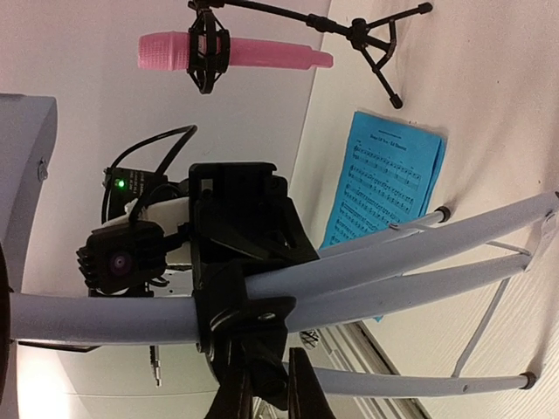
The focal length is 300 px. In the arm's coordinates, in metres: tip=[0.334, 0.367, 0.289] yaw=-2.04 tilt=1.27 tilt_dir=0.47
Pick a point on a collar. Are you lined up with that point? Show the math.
Collar: pixel (249, 323)
Spot straight below the gripper: (273, 362)
Gap right in the image ~ -0.002 m
Gap up in the image ~ 0.015 m
Image right, in the arm's axes = (cos(yaw), sin(yaw)) = (cos(-2.04), sin(-2.04)) = (-0.452, -0.892)
Image up, in the arm's axes = (-sin(yaw), cos(yaw)) = (0.892, -0.452)
Move = gap right * image right + gap up * image up = -0.002 * (-0.452, -0.892) + 0.015 * (0.892, -0.452) = (0.014, -0.005) m
Goal = tip + move = (0.334, 0.367) + (0.014, -0.005) = (0.348, 0.362) m
Distance to move = sqrt(0.014**2 + (-0.005)**2) = 0.015 m
Lined up (within 0.02 m)? 0.015 < 0.02, so yes
